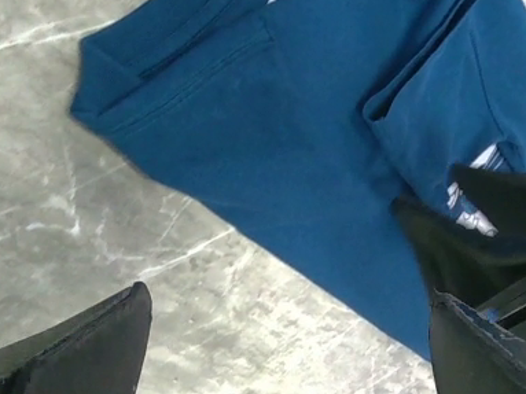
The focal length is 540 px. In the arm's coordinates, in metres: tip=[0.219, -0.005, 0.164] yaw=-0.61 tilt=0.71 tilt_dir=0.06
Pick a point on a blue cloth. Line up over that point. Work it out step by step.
Blue cloth: at (341, 52)
Going straight down, the gripper lands at: (131, 162)
Error right in the image ~ 0.124 m
Error up in the image ~ 0.041 m
Image right, in the arm's axes = (cos(yaw), sin(yaw)) = (cos(-0.61), sin(-0.61)) = (0.820, -0.573)
Image up, in the arm's axes = (-sin(yaw), cos(yaw)) = (0.573, 0.820)
Move = error right * image right + error up * image up = 0.124 * (0.820, -0.573) + 0.041 * (0.573, 0.820) = (0.125, -0.037) m
Goal = tip + move = (0.219, -0.005) + (0.125, -0.037) = (0.344, -0.042) m
Length of the move = sqrt(0.125**2 + (-0.037)**2) = 0.130 m
Lined up to begin with (within 0.02 m)? 0.130 >= 0.02, so no
